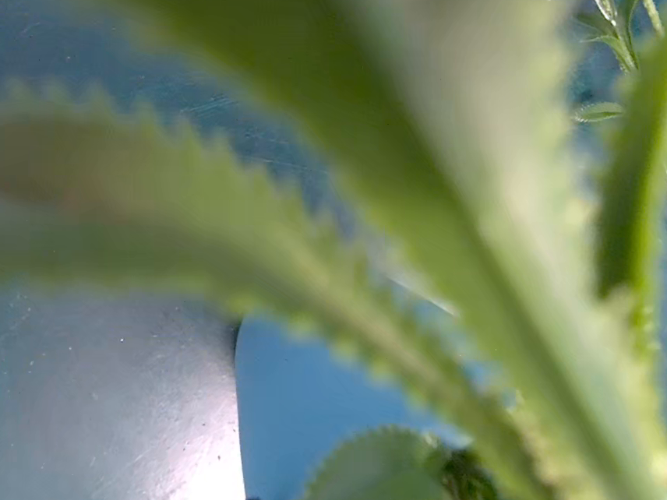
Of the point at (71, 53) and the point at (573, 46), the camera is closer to the point at (71, 53).
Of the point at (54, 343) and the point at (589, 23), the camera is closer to the point at (54, 343).
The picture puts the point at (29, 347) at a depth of 25.8 cm.
